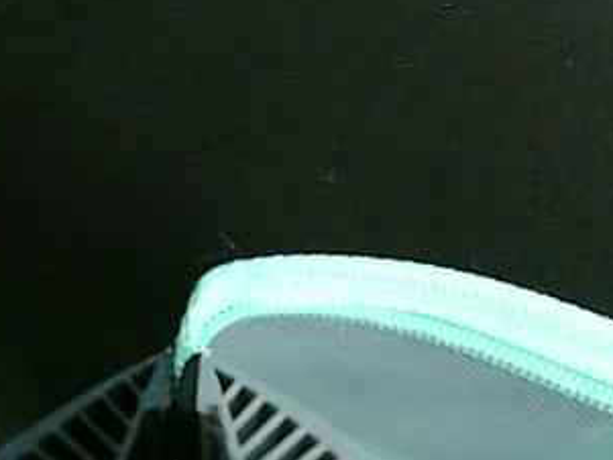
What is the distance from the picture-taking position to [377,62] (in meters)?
0.335

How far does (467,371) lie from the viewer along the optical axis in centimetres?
16.0

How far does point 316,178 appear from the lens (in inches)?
12.61

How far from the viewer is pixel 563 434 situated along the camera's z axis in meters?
0.163

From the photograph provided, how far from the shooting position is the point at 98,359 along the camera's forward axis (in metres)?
0.291

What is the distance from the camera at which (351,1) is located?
0.338 metres

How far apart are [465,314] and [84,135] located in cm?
18.7

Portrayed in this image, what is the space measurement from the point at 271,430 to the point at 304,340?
0.163 feet

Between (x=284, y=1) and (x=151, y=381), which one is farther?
(x=284, y=1)

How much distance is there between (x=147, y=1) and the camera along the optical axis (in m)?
0.322

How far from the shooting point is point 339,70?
0.331m

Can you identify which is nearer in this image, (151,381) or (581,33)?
(151,381)

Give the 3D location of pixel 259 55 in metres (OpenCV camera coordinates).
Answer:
(-0.017, -0.061, 0.326)

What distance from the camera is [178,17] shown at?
1.060 feet

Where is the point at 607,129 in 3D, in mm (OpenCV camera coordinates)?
(110, -37, 349)

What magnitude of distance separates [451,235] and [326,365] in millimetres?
173

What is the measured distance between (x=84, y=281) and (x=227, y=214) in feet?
0.171

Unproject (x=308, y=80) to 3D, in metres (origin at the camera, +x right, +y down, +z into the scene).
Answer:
(0.001, -0.053, 0.328)

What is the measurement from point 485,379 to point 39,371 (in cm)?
17.1

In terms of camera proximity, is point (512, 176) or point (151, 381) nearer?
point (151, 381)

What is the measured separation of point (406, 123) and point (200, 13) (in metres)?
0.083
